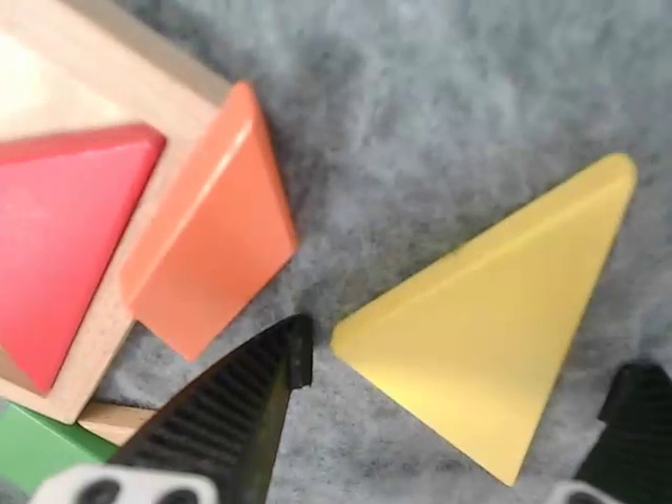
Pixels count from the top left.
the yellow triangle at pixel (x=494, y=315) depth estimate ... 9.3 centimetres
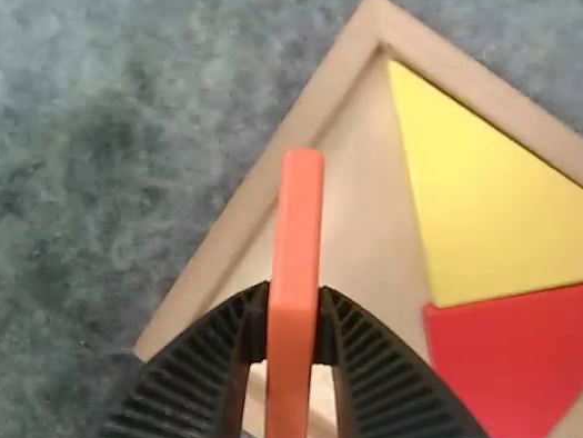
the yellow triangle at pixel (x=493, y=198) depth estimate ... 14.0 centimetres
